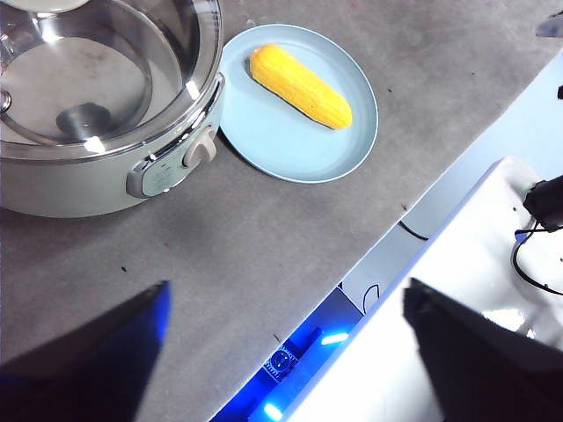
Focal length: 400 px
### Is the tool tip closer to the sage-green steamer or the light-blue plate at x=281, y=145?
the sage-green steamer

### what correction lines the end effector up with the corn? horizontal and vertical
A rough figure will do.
0.01 m right and 0.05 m up

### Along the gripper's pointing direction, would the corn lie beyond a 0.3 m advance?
yep

